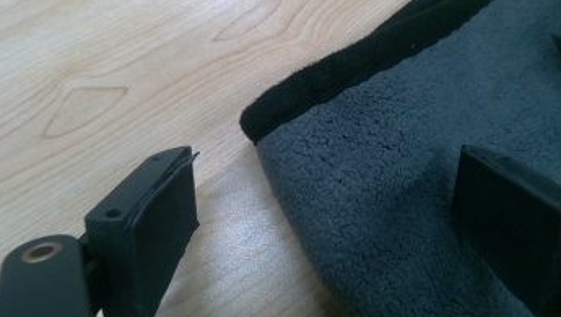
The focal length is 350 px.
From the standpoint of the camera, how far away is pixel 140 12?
14.0 centimetres

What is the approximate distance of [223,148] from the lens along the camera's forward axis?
120 millimetres

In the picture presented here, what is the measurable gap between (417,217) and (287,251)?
4.1cm

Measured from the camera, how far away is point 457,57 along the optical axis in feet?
0.349

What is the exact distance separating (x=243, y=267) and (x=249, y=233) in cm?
1.0

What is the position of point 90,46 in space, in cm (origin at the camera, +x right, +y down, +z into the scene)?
(-7.2, -4.3, 13.2)

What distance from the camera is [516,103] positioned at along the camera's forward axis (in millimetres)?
107

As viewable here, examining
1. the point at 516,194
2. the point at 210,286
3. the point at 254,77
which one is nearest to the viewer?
the point at 516,194

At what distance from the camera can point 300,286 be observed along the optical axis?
0.105m

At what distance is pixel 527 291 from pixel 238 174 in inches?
3.19

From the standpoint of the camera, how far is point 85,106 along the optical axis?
123 millimetres

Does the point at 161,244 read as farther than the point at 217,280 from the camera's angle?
No

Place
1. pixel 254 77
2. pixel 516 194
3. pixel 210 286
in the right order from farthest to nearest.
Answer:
pixel 254 77, pixel 210 286, pixel 516 194

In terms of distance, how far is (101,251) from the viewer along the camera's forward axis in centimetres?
6.4

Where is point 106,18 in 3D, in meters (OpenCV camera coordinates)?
(-0.069, -0.056, 0.138)

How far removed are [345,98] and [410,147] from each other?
21 mm

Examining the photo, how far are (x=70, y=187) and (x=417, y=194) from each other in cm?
10.3

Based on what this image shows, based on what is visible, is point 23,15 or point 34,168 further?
point 23,15

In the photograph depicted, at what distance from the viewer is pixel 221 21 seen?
14.0cm

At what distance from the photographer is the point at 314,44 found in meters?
0.138

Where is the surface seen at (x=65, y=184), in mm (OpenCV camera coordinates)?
(-68, 8, 112)

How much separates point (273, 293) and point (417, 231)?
0.045 m

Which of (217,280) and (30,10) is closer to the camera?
(217,280)
